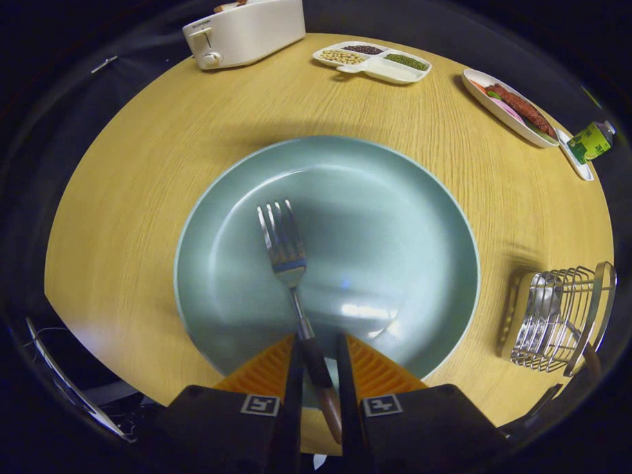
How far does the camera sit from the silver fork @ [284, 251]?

0.153 meters

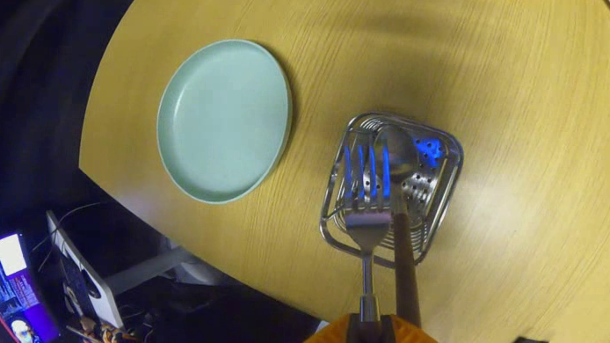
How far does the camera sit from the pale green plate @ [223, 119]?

0.342 meters

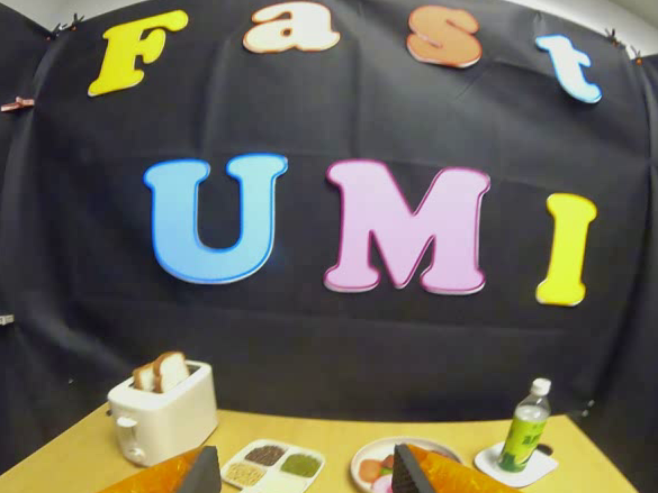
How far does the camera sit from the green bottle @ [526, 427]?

0.444 meters

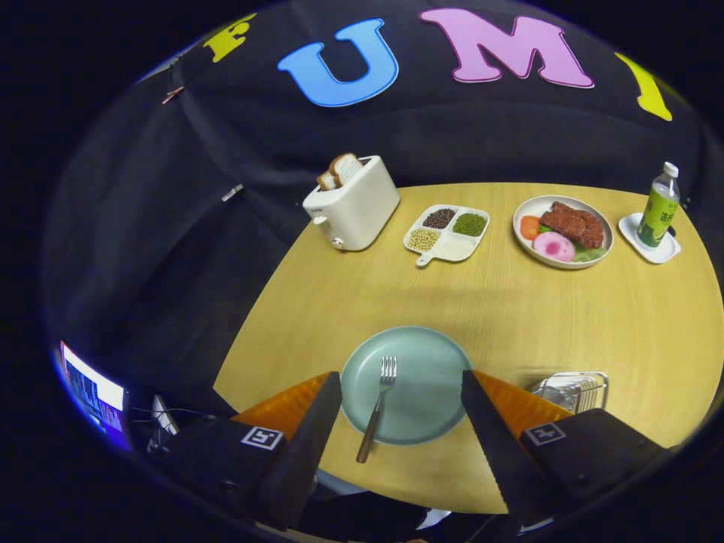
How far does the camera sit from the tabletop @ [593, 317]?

0.232 meters

